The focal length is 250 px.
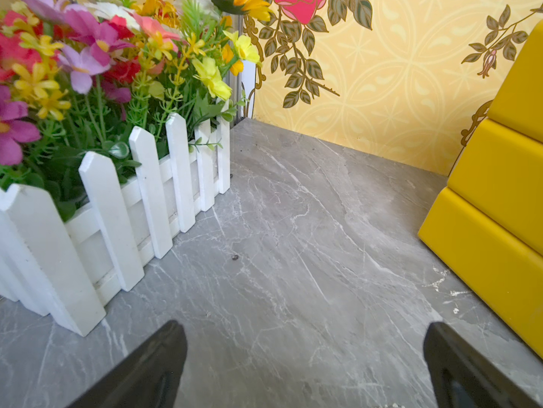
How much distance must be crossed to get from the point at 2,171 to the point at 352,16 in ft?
1.512

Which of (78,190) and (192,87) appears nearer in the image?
(78,190)

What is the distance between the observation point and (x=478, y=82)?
1.249ft

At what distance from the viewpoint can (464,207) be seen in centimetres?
23.9

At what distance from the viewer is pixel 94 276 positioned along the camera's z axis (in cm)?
20.4

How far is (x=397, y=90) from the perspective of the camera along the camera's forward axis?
429 mm

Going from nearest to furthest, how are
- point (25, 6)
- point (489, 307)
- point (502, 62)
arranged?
point (25, 6) → point (489, 307) → point (502, 62)

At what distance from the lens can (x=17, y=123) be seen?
5.23 inches

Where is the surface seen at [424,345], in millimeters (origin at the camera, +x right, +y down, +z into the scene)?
(58, 50, 92)

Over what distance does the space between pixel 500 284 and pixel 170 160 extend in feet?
1.063

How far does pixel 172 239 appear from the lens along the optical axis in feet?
0.910

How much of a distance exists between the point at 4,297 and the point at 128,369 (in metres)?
0.214

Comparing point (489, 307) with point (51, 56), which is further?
point (489, 307)

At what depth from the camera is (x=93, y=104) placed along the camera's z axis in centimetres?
17.9

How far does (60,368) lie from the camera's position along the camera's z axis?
19.1 centimetres

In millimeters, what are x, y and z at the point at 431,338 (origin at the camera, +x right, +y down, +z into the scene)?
(57, 45, 86)

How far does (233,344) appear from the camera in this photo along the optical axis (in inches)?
8.14

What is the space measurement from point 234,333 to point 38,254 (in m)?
0.134

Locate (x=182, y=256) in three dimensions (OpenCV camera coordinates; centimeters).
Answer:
(-8.5, 4.7, 26.4)

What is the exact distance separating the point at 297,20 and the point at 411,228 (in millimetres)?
378

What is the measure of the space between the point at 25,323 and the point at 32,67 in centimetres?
17.5

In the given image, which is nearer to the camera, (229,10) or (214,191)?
(229,10)

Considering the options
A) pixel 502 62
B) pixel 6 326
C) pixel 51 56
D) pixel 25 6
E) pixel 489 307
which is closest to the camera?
pixel 51 56
